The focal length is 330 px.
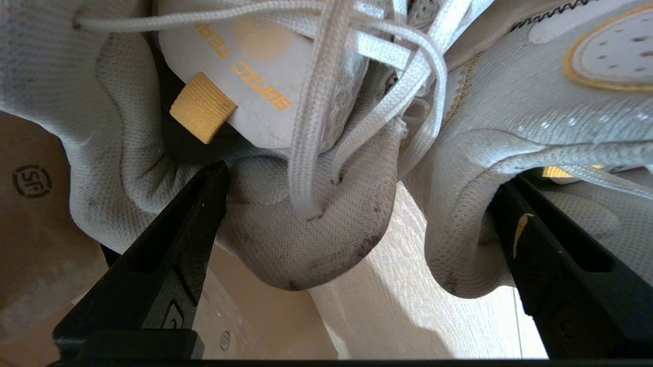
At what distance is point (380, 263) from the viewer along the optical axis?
0.291 metres

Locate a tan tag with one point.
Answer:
[202,107]

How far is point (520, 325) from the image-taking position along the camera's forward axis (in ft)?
1.020

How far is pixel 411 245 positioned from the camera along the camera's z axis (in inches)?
10.57
